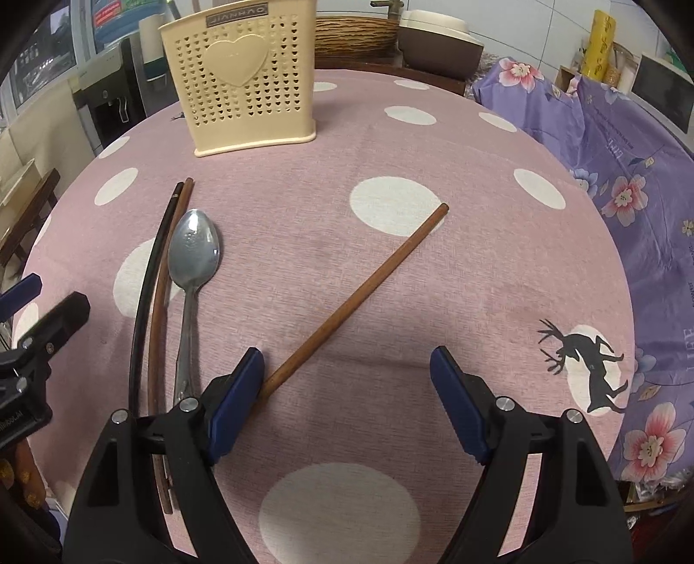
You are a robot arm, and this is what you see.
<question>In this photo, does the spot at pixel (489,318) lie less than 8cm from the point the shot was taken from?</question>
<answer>No</answer>
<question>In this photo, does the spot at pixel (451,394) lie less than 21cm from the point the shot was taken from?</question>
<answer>Yes</answer>
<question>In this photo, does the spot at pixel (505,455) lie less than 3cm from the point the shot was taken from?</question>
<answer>No</answer>
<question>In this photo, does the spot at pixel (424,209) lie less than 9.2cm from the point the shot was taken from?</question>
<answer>No</answer>
